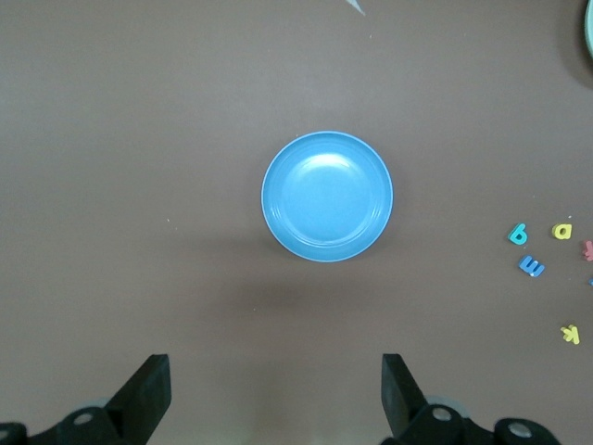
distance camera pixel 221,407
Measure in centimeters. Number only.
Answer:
63.0
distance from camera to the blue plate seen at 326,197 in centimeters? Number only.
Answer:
55.7
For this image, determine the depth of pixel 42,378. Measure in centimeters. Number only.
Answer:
62.0
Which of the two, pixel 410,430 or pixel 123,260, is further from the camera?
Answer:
pixel 123,260
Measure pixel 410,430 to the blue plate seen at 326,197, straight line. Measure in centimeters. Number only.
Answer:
46.9
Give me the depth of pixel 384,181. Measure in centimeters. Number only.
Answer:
53.7
